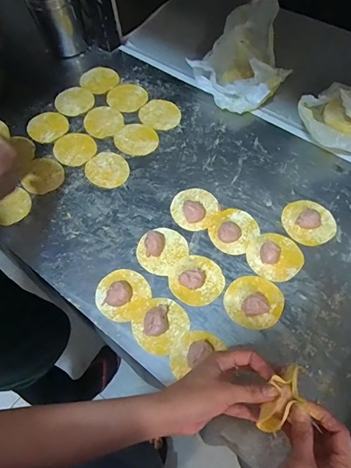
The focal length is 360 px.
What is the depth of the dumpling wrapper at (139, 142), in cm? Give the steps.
Edges: (113, 140), (159, 140)
Actual size ≈ 8.8 cm
Size in the image = 159 − 113 = 46 px
Depth = focal length × actual size / size in the image = 360 × 8.8 / 46 = 68.9 cm
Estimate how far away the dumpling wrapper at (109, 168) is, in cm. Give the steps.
Edges: (84, 170), (130, 170)
Actual size ≈ 8.4 cm
Size in the image = 130 − 84 = 46 px
Depth = focal length × actual size / size in the image = 360 × 8.4 / 46 = 65.7 cm
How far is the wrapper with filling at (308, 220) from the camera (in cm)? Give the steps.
Edges: (281, 223), (336, 223)
Actual size ≈ 8.7 cm
Size in the image = 336 − 281 = 55 px
Depth = focal length × actual size / size in the image = 360 × 8.7 / 55 = 56.9 cm
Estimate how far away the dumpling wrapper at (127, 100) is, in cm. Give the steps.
Edges: (106, 98), (148, 98)
Actual size ≈ 8.8 cm
Size in the image = 148 − 106 = 42 px
Depth = focal length × actual size / size in the image = 360 × 8.8 / 42 = 75.4 cm
